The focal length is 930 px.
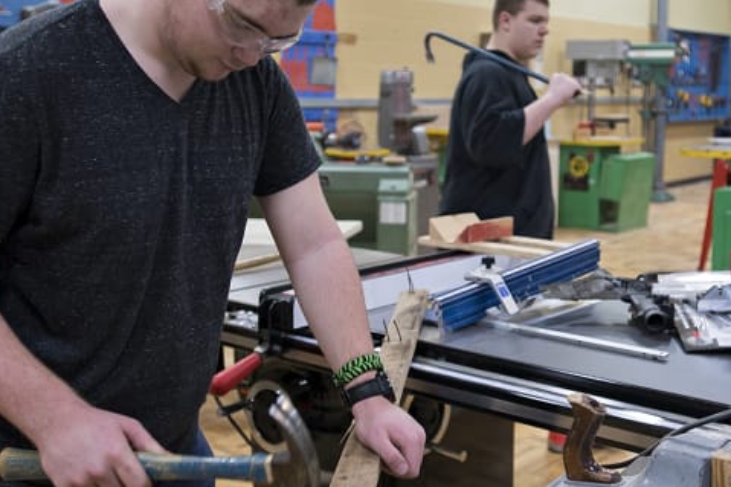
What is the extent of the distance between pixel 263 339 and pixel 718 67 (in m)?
8.65

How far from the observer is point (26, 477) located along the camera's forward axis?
92 cm

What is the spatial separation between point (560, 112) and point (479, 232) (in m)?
5.48

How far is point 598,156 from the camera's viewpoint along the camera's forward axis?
20.5 feet

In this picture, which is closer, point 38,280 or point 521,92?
point 38,280

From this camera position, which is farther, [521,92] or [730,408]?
[521,92]

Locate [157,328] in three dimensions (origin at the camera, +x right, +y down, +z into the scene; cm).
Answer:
(-22, 9, 102)

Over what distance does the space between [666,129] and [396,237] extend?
5285 mm

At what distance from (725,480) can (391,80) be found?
3.62 metres

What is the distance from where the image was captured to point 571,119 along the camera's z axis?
7.33 m

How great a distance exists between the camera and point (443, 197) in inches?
101

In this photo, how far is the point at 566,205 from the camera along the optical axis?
21.3ft

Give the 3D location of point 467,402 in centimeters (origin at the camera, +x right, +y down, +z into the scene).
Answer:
(14, 21, 126)

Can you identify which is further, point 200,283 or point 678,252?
point 678,252

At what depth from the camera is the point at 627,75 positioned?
7572mm

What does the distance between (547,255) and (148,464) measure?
929mm

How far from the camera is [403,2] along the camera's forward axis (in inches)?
228

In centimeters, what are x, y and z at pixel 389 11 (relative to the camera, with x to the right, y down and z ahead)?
(15, -143, 571)

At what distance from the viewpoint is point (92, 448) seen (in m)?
0.85

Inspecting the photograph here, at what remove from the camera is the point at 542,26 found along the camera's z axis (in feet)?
8.06

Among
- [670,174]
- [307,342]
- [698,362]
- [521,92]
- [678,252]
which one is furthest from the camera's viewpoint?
[670,174]

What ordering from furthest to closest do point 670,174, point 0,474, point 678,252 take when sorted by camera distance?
point 670,174 > point 678,252 > point 0,474

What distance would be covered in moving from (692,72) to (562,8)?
2131 mm
